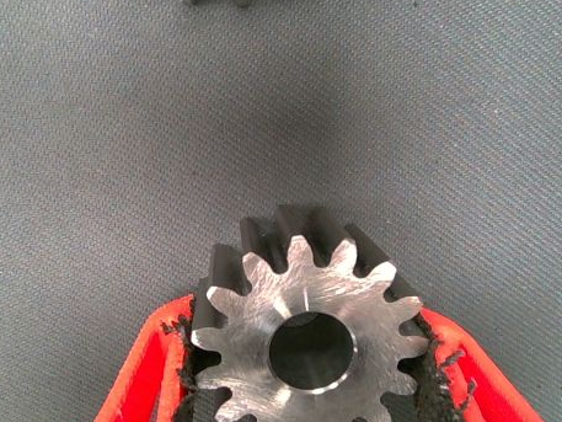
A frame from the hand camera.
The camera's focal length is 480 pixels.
> camera to the bright steel spur gear @ column 308, row 350 distance pls
8.8 cm
> At what distance from the camera does the point at column 43, row 199 appear?
9.6 cm
> Can you tell if the point at column 459, row 268 is more than 20 cm away from the camera? Write 1 for yes and 0 for no.
0
